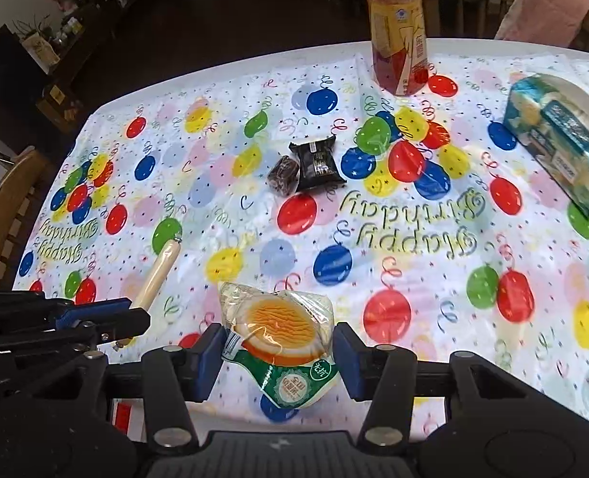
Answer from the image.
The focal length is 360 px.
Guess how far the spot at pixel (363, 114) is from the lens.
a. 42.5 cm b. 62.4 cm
a
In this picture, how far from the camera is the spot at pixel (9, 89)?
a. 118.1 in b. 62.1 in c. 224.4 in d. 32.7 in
b
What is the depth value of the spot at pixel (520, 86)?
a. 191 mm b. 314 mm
b
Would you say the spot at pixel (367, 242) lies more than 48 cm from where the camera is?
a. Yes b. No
b
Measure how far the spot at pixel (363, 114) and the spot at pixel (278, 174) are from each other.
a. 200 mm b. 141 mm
b
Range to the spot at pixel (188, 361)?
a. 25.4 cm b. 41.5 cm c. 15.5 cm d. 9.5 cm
d
